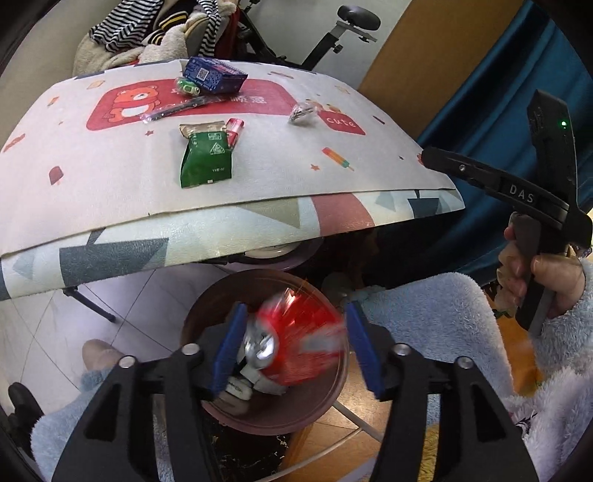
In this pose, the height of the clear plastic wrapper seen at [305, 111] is 2.7 centimeters.
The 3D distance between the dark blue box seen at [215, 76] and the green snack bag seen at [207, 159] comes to 19.3 centimeters.
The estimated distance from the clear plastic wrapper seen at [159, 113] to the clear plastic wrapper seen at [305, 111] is 22.5 centimeters.
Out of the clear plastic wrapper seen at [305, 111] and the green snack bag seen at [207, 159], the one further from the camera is the clear plastic wrapper.
